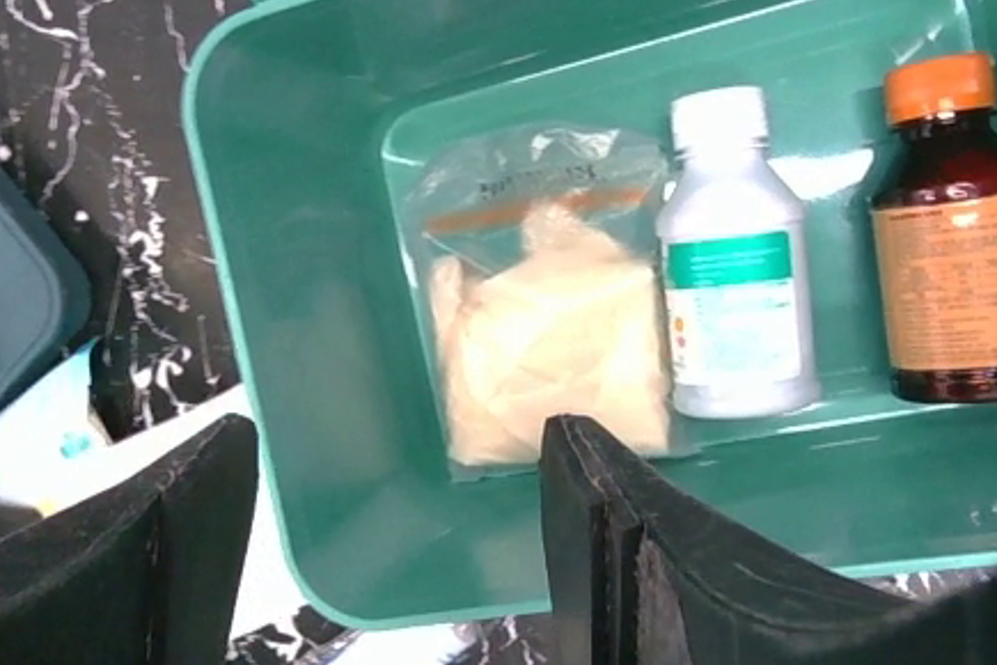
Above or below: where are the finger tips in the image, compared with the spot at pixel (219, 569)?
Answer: Above
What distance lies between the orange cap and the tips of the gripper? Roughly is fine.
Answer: Approximately 203 mm
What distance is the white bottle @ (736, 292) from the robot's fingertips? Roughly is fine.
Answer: Approximately 152 mm
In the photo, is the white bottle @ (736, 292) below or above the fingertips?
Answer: Above
